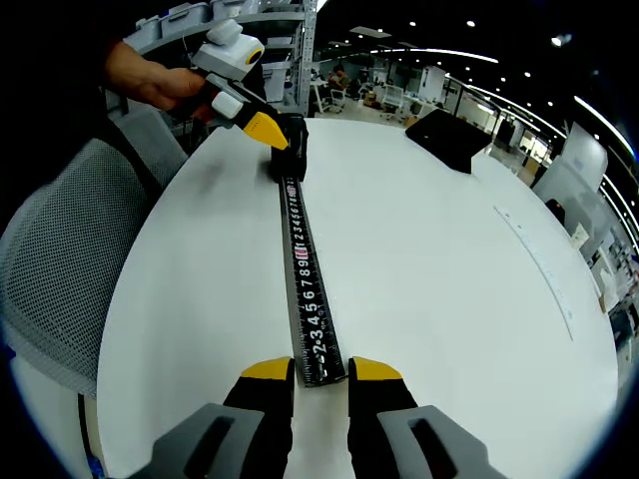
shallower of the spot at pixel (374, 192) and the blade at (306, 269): The blade at (306, 269)
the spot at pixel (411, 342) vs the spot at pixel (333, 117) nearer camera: The spot at pixel (411, 342)
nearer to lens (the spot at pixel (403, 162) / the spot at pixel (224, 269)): The spot at pixel (224, 269)
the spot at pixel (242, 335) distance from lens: 132 mm
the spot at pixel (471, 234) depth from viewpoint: 237 mm
